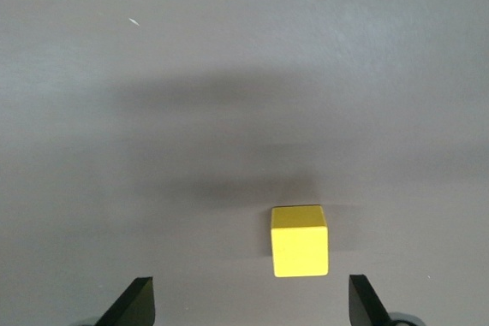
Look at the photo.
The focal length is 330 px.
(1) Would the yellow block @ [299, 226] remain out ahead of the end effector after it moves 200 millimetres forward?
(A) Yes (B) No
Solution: (B)
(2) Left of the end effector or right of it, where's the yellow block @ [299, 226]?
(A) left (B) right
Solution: (B)
